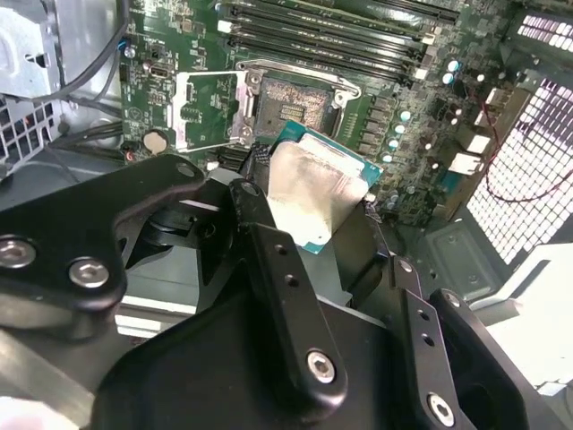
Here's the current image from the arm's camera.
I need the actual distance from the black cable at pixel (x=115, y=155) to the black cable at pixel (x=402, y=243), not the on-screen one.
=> Roughly 28.9 cm.
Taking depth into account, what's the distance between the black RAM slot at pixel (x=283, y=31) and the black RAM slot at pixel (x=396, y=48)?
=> Roughly 8.6 cm.
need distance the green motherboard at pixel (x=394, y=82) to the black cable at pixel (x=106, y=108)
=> Roughly 25.0 cm.
